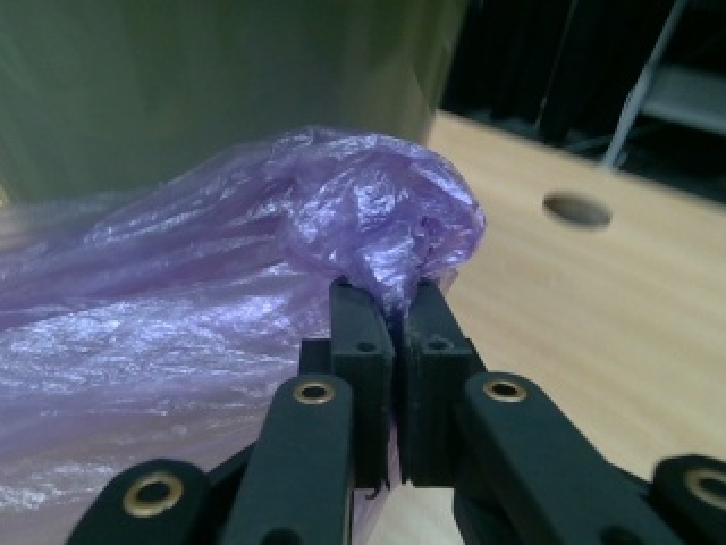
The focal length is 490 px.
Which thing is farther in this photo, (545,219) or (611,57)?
(611,57)

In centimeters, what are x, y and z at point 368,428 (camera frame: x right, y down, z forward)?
(0.1, 2.4, 7.6)

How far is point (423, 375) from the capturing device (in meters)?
0.076

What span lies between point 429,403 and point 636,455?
18.8 cm

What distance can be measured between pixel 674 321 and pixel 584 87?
1921 mm

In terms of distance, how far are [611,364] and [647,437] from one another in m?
0.042

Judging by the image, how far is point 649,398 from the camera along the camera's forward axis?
0.800 ft

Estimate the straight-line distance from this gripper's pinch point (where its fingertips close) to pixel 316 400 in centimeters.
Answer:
4.8

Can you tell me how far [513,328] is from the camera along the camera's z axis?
27.3cm

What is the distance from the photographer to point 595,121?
196.6 cm

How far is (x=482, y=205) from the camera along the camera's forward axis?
36.9 cm

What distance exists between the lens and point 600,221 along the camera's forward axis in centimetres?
36.6

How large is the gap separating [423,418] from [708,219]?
400 mm

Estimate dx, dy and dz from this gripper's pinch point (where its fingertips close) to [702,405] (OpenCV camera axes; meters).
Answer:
(0.159, 0.057, 0.131)

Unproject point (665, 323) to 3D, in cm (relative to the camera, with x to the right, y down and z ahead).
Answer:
(17.1, 2.9, 28.7)

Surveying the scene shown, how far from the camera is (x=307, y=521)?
4.9cm

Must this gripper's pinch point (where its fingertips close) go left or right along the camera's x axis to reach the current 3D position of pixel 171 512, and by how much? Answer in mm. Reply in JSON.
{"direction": "left", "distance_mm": 23}

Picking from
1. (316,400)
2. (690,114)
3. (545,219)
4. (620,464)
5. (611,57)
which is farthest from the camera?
(611,57)

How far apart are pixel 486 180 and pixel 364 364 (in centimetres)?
35.1

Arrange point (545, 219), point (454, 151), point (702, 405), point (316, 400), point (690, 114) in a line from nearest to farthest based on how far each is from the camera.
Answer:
1. point (316, 400)
2. point (702, 405)
3. point (545, 219)
4. point (454, 151)
5. point (690, 114)

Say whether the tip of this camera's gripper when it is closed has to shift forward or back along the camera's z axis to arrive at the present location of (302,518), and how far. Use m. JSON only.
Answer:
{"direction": "back", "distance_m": 0.064}

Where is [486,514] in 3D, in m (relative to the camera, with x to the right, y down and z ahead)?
(0.017, 0.034, 0.070)

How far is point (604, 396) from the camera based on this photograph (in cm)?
24.2

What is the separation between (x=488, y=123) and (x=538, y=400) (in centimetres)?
221.1

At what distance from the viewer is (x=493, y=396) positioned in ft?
0.228

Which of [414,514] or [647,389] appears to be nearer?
[414,514]

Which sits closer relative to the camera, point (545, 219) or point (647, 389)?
point (647, 389)
